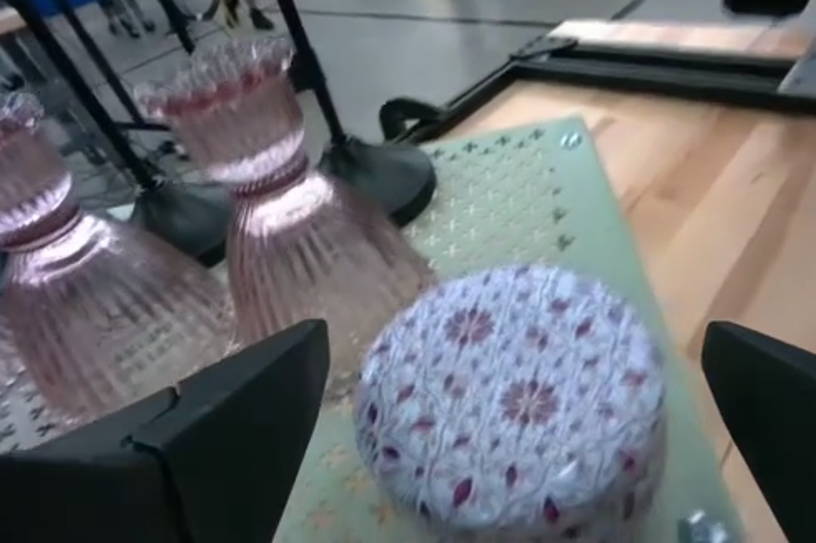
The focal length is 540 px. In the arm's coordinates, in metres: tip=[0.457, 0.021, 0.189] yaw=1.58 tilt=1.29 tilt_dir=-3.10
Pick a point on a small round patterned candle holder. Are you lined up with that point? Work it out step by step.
Small round patterned candle holder: at (511, 394)
Where the gripper would land, going straight down: (519, 343)
Gap right in the image ≈ -0.002 m
Gap up in the image ≈ -0.014 m
Image right, in the arm's axes = (cos(yaw), sin(yaw)) = (cos(1.58), sin(1.58)) = (-0.009, 1.000)
Image up, in the arm's axes = (-sin(yaw), cos(yaw)) = (-1.000, -0.009)
Move = gap right × image right + gap up × image up = -0.002 × (-0.009, 1.000) + (-0.014) × (-1.000, -0.009) = (0.014, -0.002) m
Target = tip + move = (0.457, 0.021) + (0.014, -0.002) = (0.471, 0.019) m
Length of the move = √(0.014² + (-0.002)²) = 0.014 m
Lined up (within 0.02 m)? 0.014 < 0.02, so yes
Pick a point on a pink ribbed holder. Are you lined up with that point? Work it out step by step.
Pink ribbed holder: at (326, 263)
Where the gripper would land, going straight down: (519, 343)
Gap right in the image ≈ -0.051 m
Gap up in the image ≈ 0.040 m
Image right, in the arm's axes = (cos(yaw), sin(yaw)) = (cos(1.58), sin(1.58)) = (-0.009, 1.000)
Image up, in the arm's axes = (-sin(yaw), cos(yaw)) = (-1.000, -0.009)
Move = gap right × image right + gap up × image up = -0.051 × (-0.009, 1.000) + 0.040 × (-1.000, -0.009) = (-0.040, -0.051) m
Target = tip + move = (0.457, 0.021) + (-0.040, -0.051) = (0.417, -0.030) m
Length of the move = √((-0.040)² + (-0.051)²) = 0.065 m
Lined up (within 0.02 m)? 0.065 ≥ 0.02, so no
